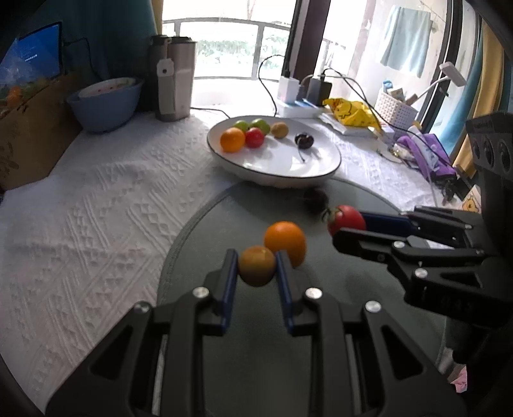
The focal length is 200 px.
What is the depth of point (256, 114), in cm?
38.0
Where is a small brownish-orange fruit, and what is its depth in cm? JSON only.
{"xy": [256, 265], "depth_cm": 10.7}
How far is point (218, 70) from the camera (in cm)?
145.4
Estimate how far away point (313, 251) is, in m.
0.168
